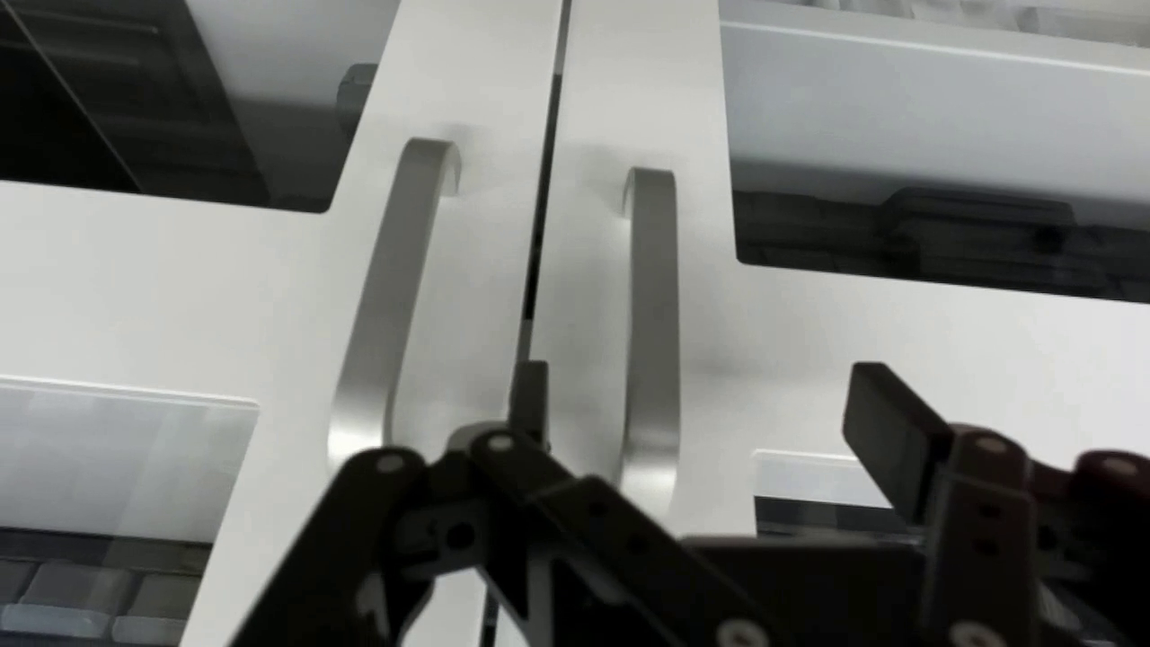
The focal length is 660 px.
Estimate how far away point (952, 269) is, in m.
0.421
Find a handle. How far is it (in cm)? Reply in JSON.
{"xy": [429, 160], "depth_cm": 19.3}
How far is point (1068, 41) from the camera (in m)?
0.379
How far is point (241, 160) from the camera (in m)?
0.461
